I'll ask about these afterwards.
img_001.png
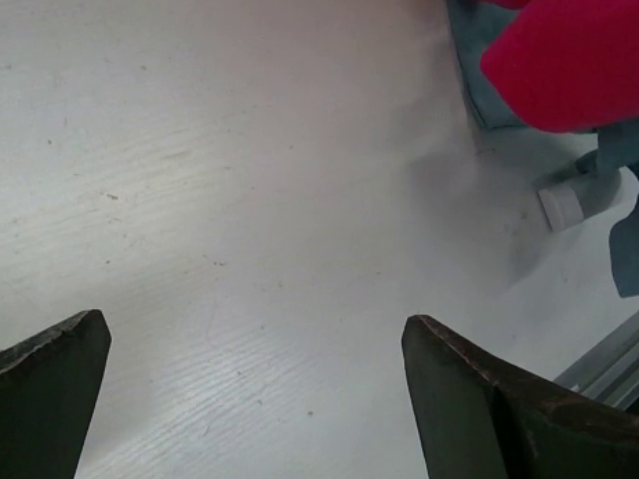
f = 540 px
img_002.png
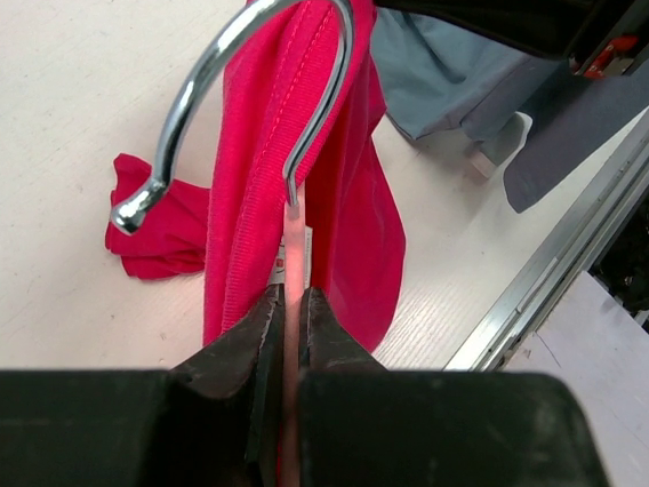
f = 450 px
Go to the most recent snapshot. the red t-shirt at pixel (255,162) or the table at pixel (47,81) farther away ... the table
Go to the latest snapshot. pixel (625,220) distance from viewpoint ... 49.2 centimeters
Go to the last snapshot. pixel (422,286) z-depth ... 43.3 centimeters
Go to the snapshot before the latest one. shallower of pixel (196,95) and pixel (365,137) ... pixel (196,95)
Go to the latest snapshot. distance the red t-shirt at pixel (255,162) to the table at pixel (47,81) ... 37.3 centimeters
